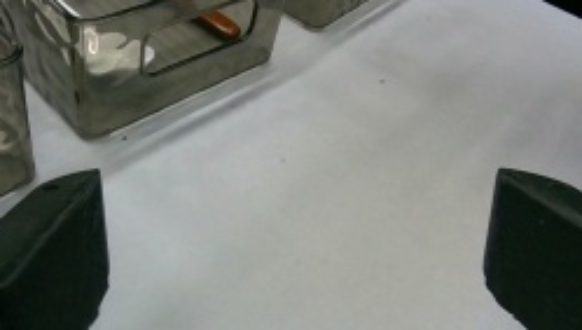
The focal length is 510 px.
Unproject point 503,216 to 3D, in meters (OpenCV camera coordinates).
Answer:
(0.036, 0.009, 0.090)

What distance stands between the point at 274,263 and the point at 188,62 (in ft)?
0.412

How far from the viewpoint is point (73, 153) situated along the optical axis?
10.40 inches

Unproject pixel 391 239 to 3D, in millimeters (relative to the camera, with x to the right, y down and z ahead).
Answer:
(53, 40, 277)

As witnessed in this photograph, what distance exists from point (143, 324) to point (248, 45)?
18.7cm

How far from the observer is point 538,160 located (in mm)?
357

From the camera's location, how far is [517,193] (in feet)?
0.284

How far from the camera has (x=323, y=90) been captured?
1.160 feet

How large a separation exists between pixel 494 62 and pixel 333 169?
21.6 centimetres

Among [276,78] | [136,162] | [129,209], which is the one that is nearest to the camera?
[129,209]

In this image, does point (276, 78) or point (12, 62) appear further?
point (276, 78)

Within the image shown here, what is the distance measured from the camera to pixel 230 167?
285 millimetres

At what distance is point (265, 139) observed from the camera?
1.004 ft

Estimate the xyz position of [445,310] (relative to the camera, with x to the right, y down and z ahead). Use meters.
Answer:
(0.075, 0.071, 0.254)

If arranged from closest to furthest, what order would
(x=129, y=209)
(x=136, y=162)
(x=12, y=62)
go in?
(x=12, y=62) → (x=129, y=209) → (x=136, y=162)

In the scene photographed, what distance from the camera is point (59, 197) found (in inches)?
3.28

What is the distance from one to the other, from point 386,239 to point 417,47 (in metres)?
0.206

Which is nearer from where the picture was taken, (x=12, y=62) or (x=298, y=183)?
(x=12, y=62)

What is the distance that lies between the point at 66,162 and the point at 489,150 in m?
0.267

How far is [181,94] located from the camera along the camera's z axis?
0.997 ft

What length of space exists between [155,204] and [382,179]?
13.4cm

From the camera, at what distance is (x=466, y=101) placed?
0.385 m

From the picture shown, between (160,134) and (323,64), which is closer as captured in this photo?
(160,134)
